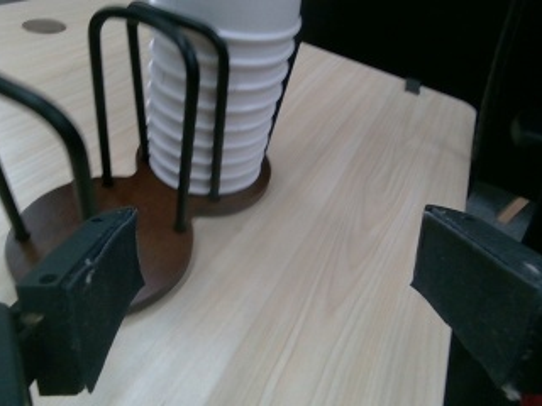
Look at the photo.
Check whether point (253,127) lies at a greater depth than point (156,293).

Yes

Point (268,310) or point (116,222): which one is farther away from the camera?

Point (268,310)

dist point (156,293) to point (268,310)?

About 6.6 cm

